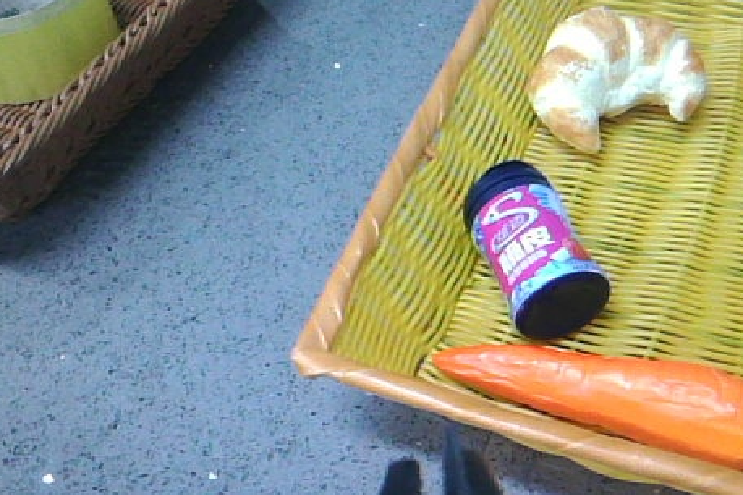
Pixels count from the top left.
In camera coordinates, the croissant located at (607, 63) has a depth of 44.7 cm.
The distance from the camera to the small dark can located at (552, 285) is 34.7 cm.
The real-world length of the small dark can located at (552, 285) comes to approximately 8.8 cm.
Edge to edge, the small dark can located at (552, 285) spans 4.1 cm.
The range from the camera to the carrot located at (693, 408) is 31.6 cm.
